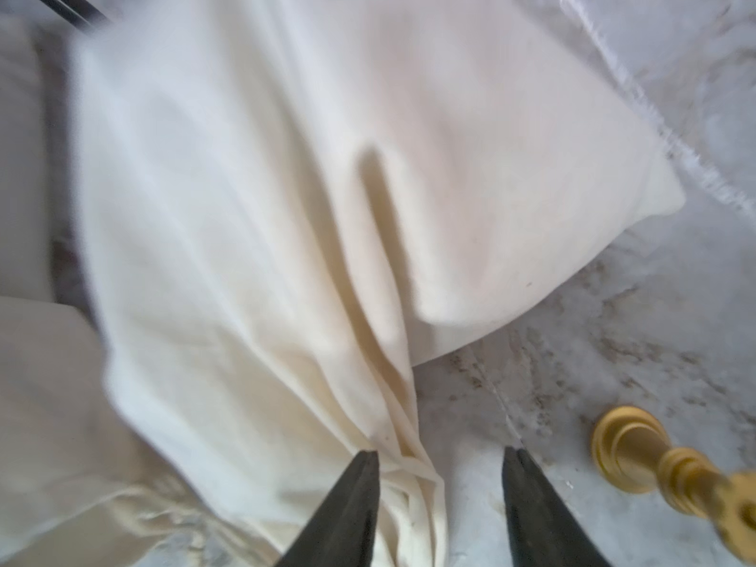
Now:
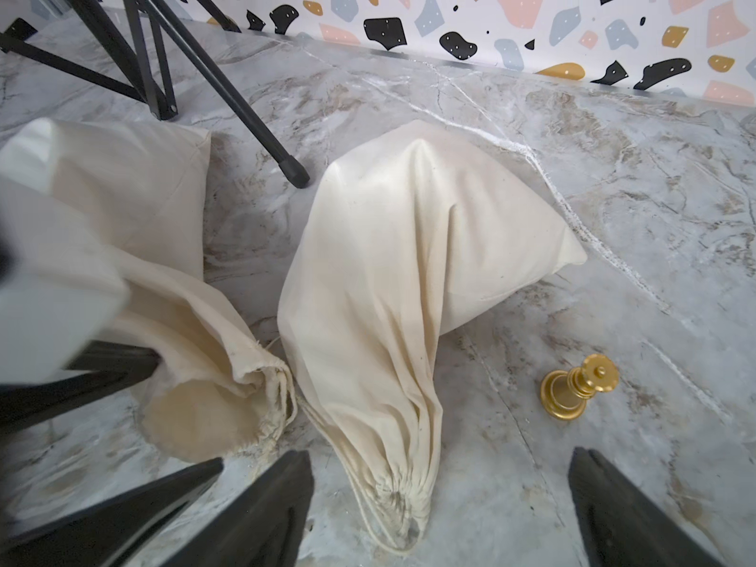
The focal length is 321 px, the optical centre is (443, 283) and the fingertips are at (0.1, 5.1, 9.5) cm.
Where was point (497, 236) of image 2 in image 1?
[515, 201]
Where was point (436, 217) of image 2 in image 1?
[330, 183]
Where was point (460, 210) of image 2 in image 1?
[392, 160]
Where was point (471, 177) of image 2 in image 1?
[438, 48]
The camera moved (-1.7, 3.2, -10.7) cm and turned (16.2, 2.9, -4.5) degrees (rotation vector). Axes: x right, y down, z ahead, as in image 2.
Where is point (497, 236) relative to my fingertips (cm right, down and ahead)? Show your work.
In image 1: (515, 201)
Lens distortion: small
Without the rotation = (515, 201) rotated by (-16.2, -2.9, 4.5) degrees = (499, 299)
Parallax in y = 299 - 236 = 63 px
Pixels from centre = 299 - 283 = 16 px
Depth = (focal length * move down - pixels from centre * move ahead) / parallax = (321 * 3.2 - 16 * (-10.7)) / 63 = (1027.2 - (-171.2)) / 63 = 1198.4 / 63 = 19.0 cm
Right of the camera ≈ 3.2 cm
Down from the camera ≈ -2.6 cm
From the fingertips = (right, down, depth) - fingertips = (3.2, -2.6, 19.0) - (0.1, 5.1, 9.5) = (3.1, -7.7, 9.5) cm
Would the fingertips close on that exact spot? no
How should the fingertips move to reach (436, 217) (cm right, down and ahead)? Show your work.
In image 1: (330, 183)
Lens distortion: small
Without the rotation = (330, 183) rotated by (-16.2, -2.9, 4.5) degrees = (322, 267)
Parallax in x = 322 - 436 = -114 px
Pixels from centre = 322 - 443 = -121 px
Depth = (focal length * move right - pixels from centre * move ahead) / parallax = (321 * (-1.7) - (-121) * (-10.7)) / (-114) = (-545.7 - 1294.7) / (-114) = -1840.4 / (-114) = 16.1 cm
Right of the camera ≈ -0.4 cm
Down from the camera ≈ -3.1 cm
From the fingertips = (right, down, depth) - fingertips = (-0.4, -3.1, 16.1) - (0.1, 5.1, 9.5) = (-0.5, -8.2, 6.6) cm
Would the fingertips close on that exact spot? no
